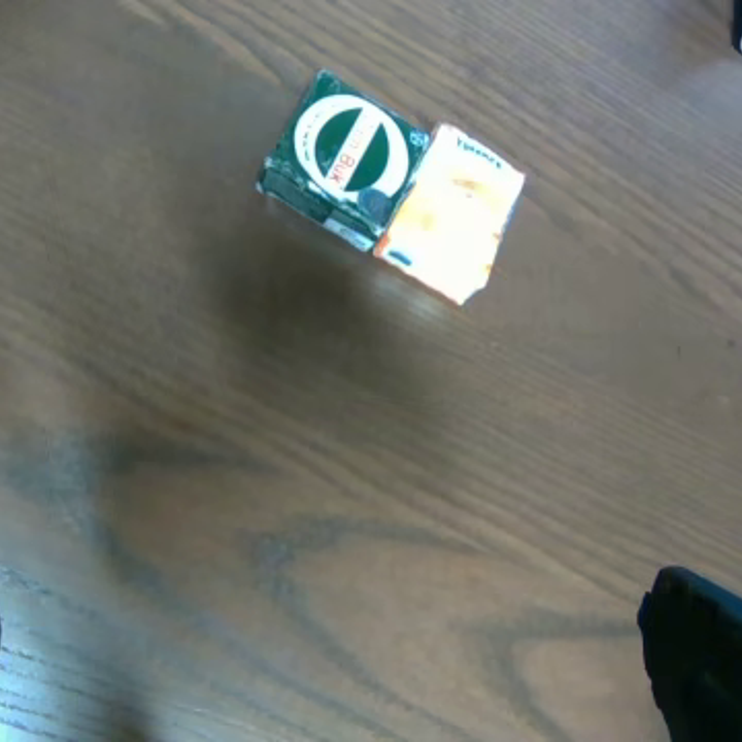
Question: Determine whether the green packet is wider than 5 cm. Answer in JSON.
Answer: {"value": true}

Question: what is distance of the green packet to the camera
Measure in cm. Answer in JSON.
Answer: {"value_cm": 30.7}

